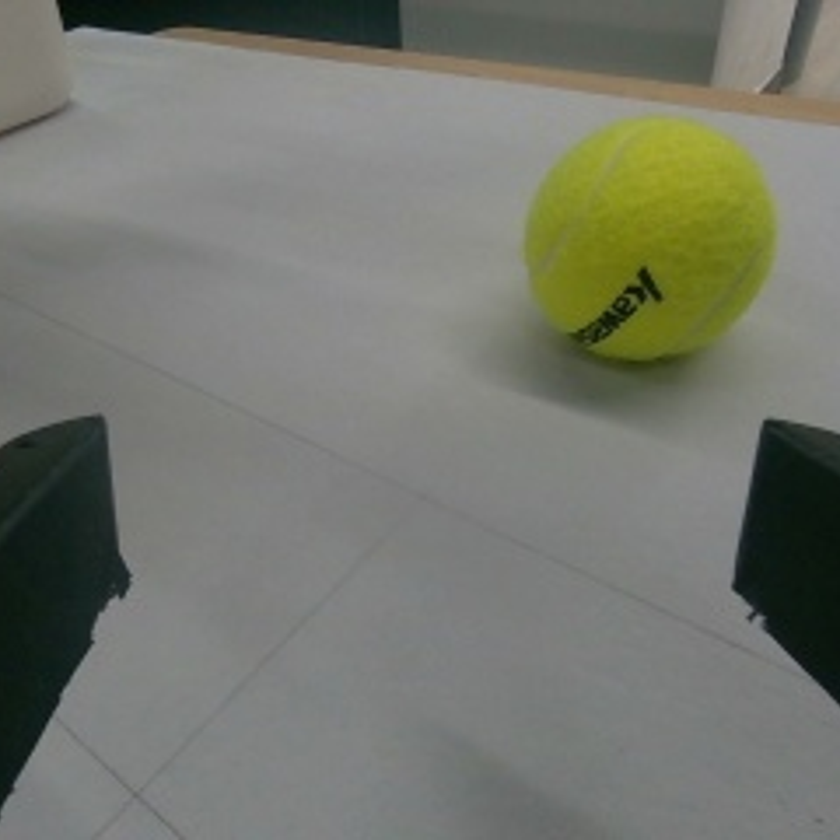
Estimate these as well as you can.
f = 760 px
What's the actual width across the tennis ball?
0.062 m wide.

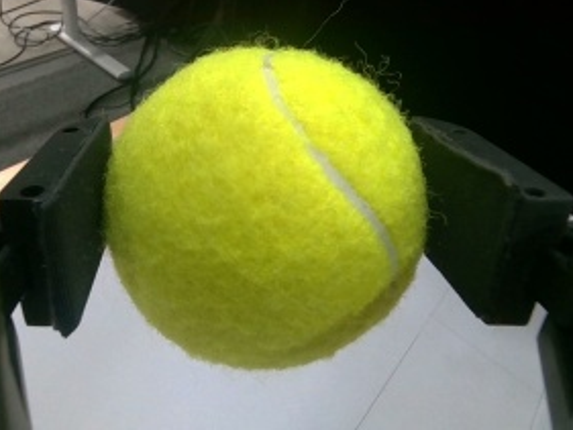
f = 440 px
What's the actual width across the yellow-green tennis ball?
0.067 m wide.

